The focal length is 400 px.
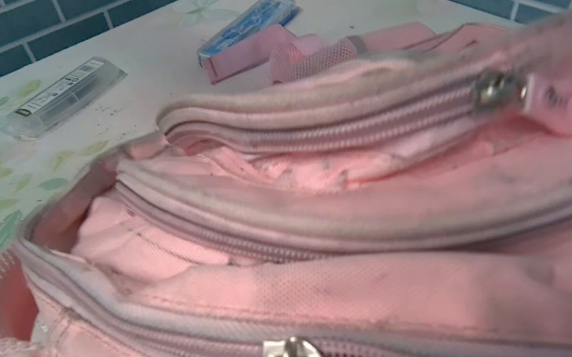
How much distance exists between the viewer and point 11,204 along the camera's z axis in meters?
0.38

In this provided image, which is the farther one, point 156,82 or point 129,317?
point 156,82

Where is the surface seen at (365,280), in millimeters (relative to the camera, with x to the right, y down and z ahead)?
(22, 27, 111)

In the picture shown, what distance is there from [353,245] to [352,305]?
0.02 metres

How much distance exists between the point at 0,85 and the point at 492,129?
1.959ft

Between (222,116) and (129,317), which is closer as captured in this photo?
(129,317)

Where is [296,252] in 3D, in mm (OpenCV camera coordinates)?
(4, 23, 131)

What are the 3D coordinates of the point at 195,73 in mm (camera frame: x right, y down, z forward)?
(-107, -111, 513)

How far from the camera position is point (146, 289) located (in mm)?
126

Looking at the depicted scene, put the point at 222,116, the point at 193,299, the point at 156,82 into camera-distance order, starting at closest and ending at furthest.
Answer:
the point at 193,299 < the point at 222,116 < the point at 156,82

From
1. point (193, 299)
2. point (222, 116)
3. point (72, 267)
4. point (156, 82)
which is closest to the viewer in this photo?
point (193, 299)

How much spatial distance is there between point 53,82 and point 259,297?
1.744ft

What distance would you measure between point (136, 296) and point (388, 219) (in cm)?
8.2

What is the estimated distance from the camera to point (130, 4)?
0.70 metres

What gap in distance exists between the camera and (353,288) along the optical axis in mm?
110

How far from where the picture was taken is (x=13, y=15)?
607 mm

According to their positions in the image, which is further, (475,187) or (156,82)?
(156,82)

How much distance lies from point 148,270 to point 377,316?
87 millimetres

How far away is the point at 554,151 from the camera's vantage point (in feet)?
0.47

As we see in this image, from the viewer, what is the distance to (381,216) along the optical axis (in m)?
0.13

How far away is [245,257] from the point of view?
0.458 feet

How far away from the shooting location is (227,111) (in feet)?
0.57

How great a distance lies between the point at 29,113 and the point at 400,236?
1.523 feet
